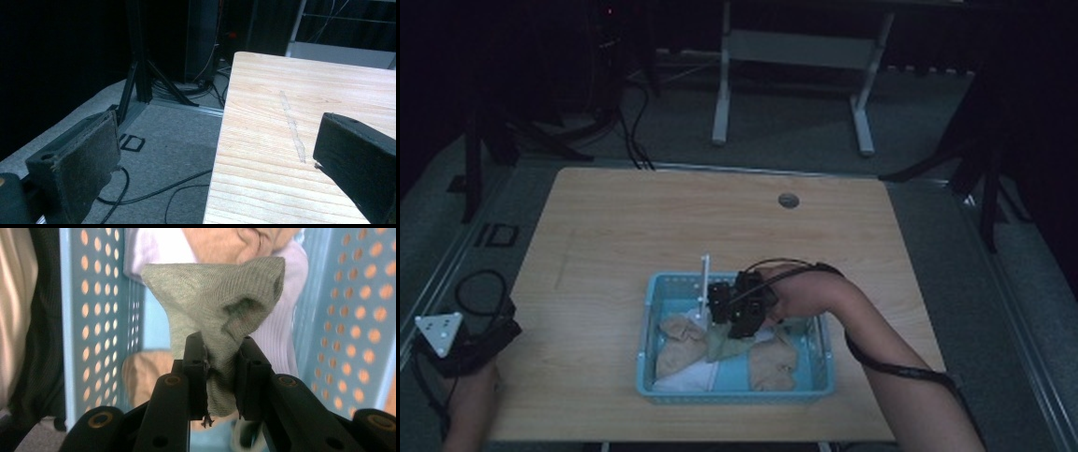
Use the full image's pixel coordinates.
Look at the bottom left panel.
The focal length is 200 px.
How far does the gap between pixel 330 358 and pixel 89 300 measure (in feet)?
0.673

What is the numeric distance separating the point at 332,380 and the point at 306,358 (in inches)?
1.49

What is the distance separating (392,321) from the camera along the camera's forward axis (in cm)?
13.2

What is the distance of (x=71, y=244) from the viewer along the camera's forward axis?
0.375 feet

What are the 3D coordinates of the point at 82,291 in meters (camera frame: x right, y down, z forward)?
(-0.074, -0.031, 0.128)

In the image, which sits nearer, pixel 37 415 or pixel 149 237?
pixel 149 237

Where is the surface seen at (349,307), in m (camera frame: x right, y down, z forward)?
(0.125, -0.026, 0.166)

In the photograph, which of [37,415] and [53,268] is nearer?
[53,268]

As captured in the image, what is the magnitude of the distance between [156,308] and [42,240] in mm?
134

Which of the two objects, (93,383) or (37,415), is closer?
(93,383)

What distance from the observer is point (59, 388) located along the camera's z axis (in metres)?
0.258

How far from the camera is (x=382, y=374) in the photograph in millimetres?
139

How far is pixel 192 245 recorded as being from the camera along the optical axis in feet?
0.576

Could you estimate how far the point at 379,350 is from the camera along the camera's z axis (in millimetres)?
140

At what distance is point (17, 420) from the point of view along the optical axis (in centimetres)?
27.8

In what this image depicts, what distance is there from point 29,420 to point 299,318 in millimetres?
366

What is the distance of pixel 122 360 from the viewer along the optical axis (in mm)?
202
